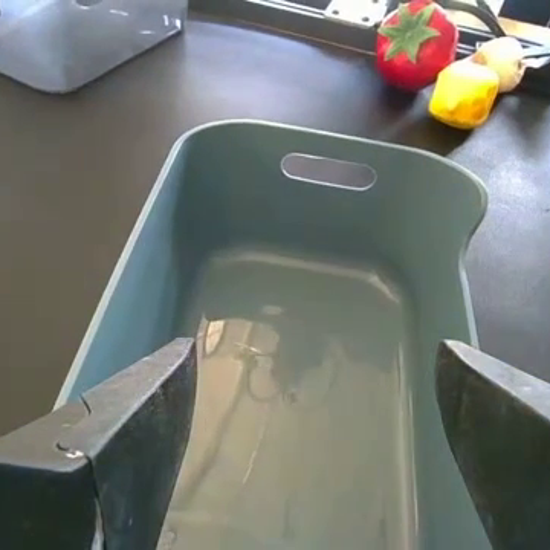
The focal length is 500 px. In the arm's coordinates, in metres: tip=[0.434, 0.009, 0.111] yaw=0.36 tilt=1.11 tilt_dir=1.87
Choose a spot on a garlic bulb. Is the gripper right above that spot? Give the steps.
Garlic bulb: pixel (497, 54)
Where the gripper would land: (251, 527)
Offset right in the picture: about 0.198 m
Offset up in the picture: about 0.361 m
Picture right, in the arm's axes = (cos(yaw), sin(yaw)) = (cos(0.36), sin(0.36)) = (0.936, 0.352)
Picture up, in the arm's axes = (-sin(yaw), cos(yaw)) = (-0.352, 0.936)
Move = offset right * picture right + offset up * picture up = 0.198 * (0.936, 0.352) + 0.361 * (-0.352, 0.936) = (0.058, 0.408) m
New position = tip + move = (0.434, 0.009) + (0.058, 0.408) = (0.492, 0.417) m
Distance to move = sqrt(0.058^2 + 0.408^2) = 0.412 m
Lined up (within 0.02 m)? 0.412 >= 0.02, so no
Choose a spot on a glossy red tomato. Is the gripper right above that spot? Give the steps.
Glossy red tomato: pixel (416, 45)
Where the gripper would land: (251, 527)
Offset right in the picture: about 0.122 m
Offset up in the picture: about 0.347 m
Picture right, in the arm's axes = (cos(yaw), sin(yaw)) = (cos(0.36), sin(0.36)) = (0.936, 0.352)
Picture up, in the arm's axes = (-sin(yaw), cos(yaw)) = (-0.352, 0.936)
Move = offset right * picture right + offset up * picture up = 0.122 * (0.936, 0.352) + 0.347 * (-0.352, 0.936) = (-0.008, 0.368) m
New position = tip + move = (0.434, 0.009) + (-0.008, 0.368) = (0.426, 0.377) m
Distance to move = sqrt((-0.008)^2 + 0.368^2) = 0.368 m
Lined up (within 0.02 m)? 0.368 >= 0.02, so no
